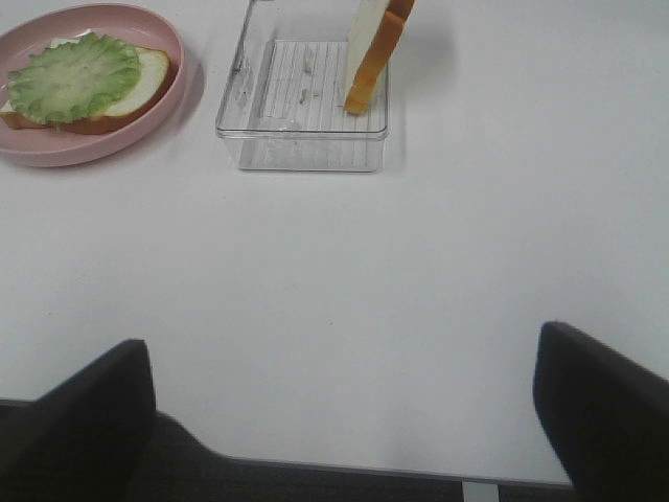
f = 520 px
farther target (the surface at (279,461), the surface at (313,17)) ... surface at (313,17)
Euclidean the surface at (353,186)–the surface at (313,17) (cm) ... 22.8
the surface at (307,411) distance from lens (cm) ... 31.4
depth to the surface at (353,186) (cm) ... 40.9
the surface at (363,352) depth value (cm) ... 33.2
the surface at (10,402) camera distance (cm) ... 33.3
range the surface at (363,352) to the surface at (279,461) (cm) ... 8.0
camera-to-surface at (649,270) distance (cm) ... 35.1
